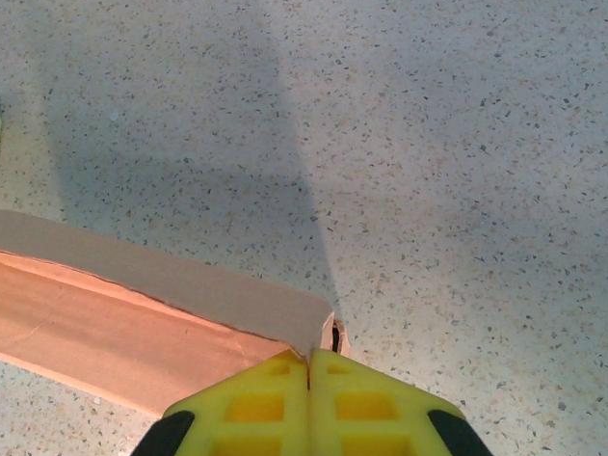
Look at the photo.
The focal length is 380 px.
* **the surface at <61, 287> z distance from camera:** 4.7 inches
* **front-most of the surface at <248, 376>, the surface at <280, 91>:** the surface at <248, 376>
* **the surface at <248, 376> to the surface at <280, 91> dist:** 8.7 inches
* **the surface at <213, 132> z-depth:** 10.2 inches
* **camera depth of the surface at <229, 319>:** 3.9 inches
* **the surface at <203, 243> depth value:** 9.3 inches
